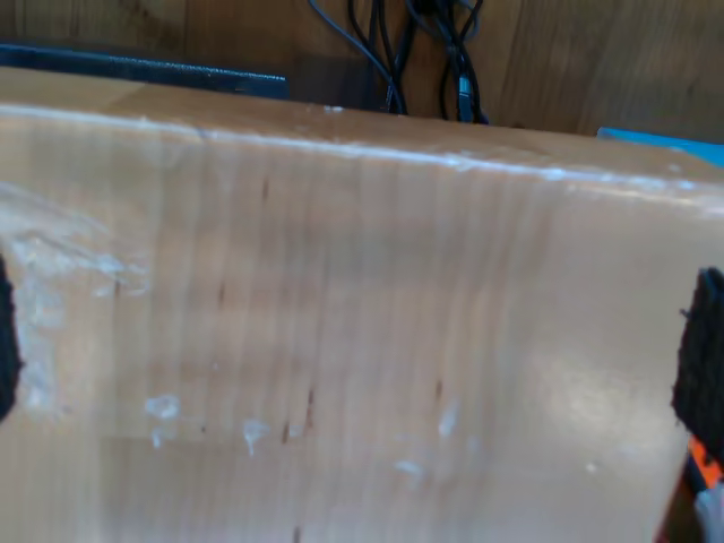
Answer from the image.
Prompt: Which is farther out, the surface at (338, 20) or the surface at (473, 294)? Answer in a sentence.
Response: Of the two, the surface at (338, 20) and the surface at (473, 294), the farther is the surface at (338, 20).

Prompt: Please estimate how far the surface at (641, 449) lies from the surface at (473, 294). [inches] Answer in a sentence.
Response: The actual distance between the surface at (641, 449) and the surface at (473, 294) is close to 2.1 inches.

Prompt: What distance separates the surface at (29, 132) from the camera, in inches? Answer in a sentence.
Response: By my estimate, the surface at (29, 132) is 4.6 inches from the camera.

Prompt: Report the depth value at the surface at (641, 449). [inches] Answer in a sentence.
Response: The range from the camera to the surface at (641, 449) is 5.8 inches.

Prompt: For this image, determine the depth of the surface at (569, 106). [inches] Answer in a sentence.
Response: The camera's distance to the surface at (569, 106) comes out to 27.7 inches.

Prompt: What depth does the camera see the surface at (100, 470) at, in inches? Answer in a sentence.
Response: The camera's distance to the surface at (100, 470) comes out to 5.6 inches.

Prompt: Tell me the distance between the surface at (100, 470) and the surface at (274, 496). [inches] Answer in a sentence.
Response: The surface at (274, 496) lies at a distance from the surface at (100, 470) of about 1.4 inches.

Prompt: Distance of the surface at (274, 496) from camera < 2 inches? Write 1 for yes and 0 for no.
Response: 0

